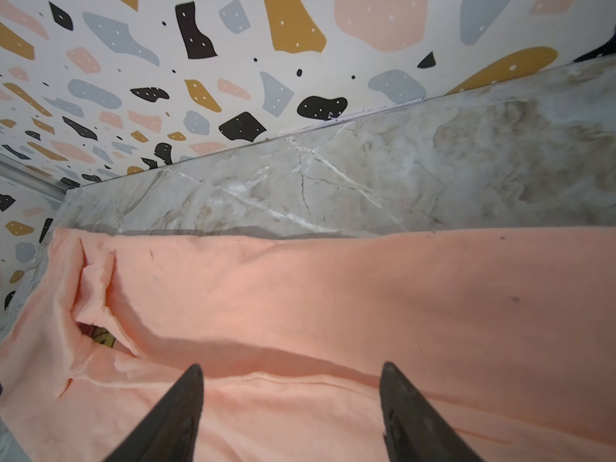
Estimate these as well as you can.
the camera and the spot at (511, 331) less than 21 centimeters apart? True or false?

True.

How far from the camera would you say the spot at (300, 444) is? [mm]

It's about 146 millimeters away.

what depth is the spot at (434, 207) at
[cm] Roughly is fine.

Close to 16 centimeters.

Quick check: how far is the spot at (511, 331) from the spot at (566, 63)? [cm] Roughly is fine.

That's roughly 17 centimeters.

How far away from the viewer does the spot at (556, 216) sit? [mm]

Depth: 135 millimeters.

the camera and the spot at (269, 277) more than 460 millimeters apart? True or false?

False.

